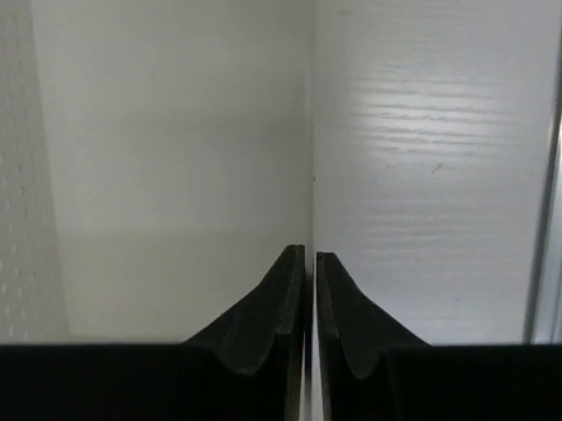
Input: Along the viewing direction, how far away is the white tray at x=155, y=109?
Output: 8.3 inches.
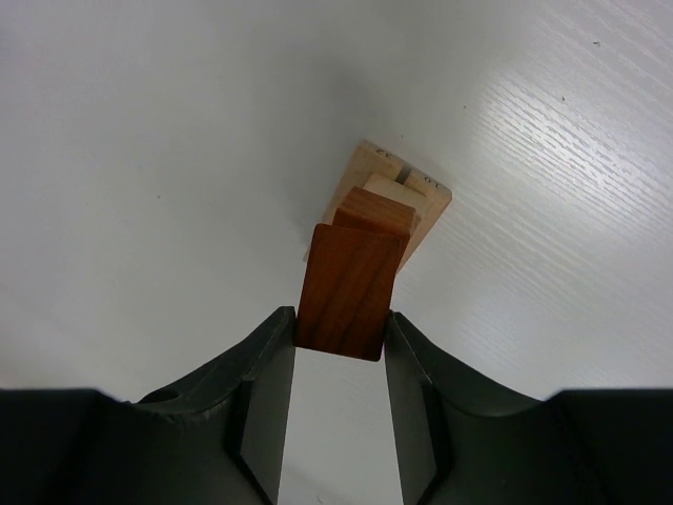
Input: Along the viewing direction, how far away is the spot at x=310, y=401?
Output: 12.1 inches.
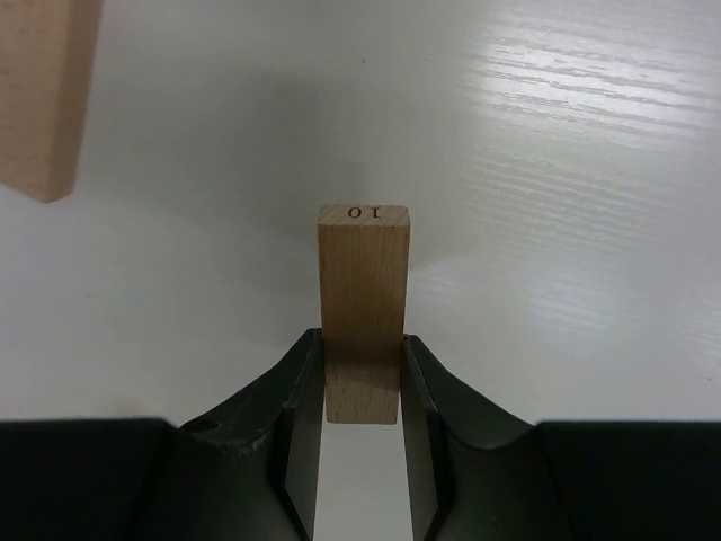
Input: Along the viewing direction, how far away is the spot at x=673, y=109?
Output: 5.2 inches.
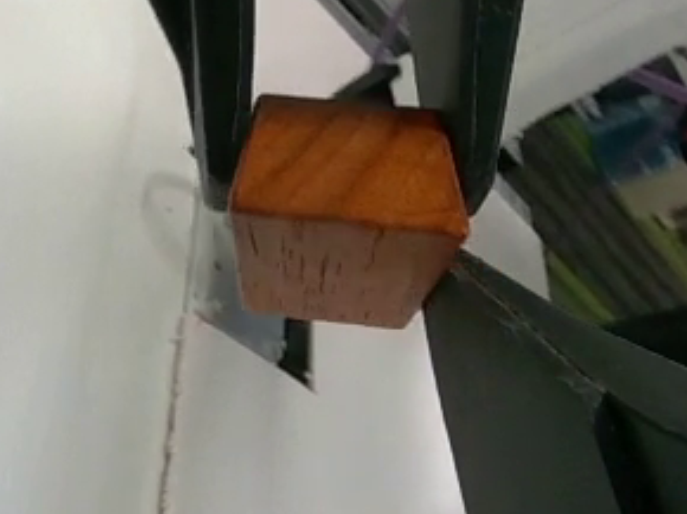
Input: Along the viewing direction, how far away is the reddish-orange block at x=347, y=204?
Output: 4.6 inches.
